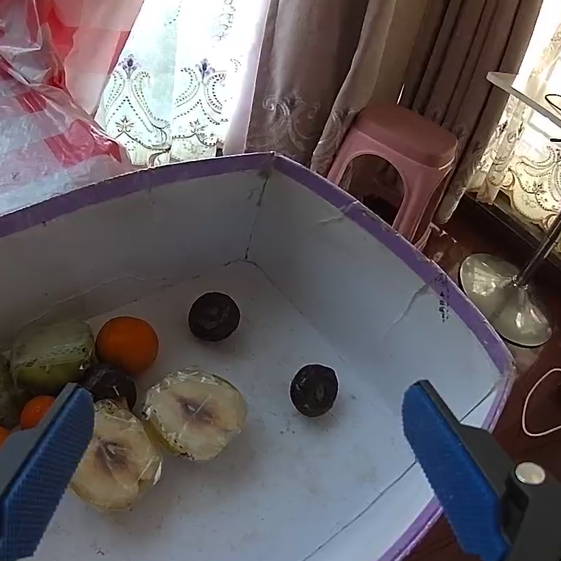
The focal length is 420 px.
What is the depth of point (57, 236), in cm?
25.9
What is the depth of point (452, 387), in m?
0.258
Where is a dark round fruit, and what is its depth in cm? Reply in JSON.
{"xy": [313, 388], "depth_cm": 28.7}
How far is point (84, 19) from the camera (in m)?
0.358
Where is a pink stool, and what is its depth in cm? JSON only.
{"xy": [393, 133], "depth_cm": 100.0}
